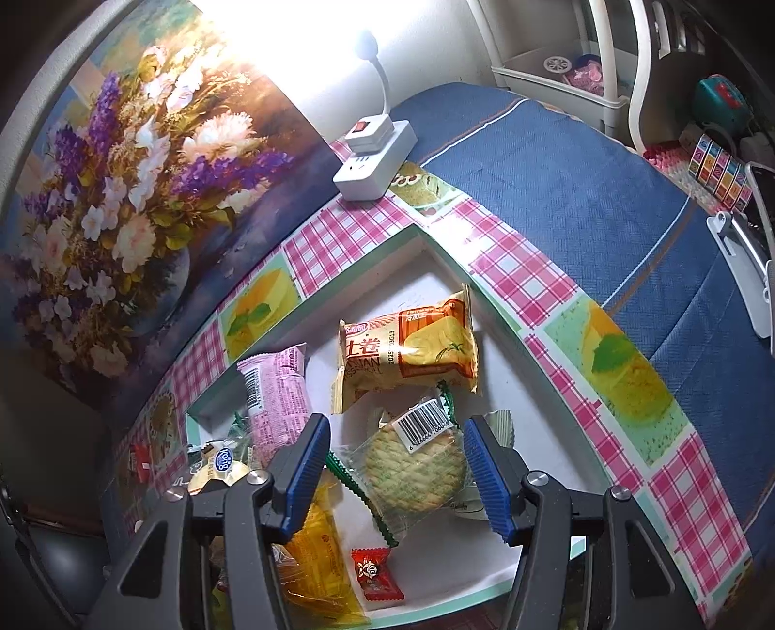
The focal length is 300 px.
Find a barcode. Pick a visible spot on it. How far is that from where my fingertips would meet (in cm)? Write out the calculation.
Where the fingertips would meet: at (395, 423), depth ≈ 12.9 cm
Barcode: at (426, 420), depth ≈ 14.0 cm
Forward = object depth − fingertip depth = 14.0 − 12.9 = 1.1 cm
Right of the fingertips ≈ 1.5 cm
Down from the fingertips ≈ 0.2 cm
Total distance = √(forward² + right² + down²) = √(1.1² + 1.5² + 0.2²) = 1.9 cm
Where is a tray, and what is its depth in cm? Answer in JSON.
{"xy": [450, 563], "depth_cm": 14.2}
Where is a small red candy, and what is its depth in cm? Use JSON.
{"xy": [372, 572], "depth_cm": 14.4}
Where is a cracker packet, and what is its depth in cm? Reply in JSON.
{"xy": [426, 344], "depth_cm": 15.8}
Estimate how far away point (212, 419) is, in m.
0.264
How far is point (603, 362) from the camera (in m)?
0.147
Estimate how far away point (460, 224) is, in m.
0.223
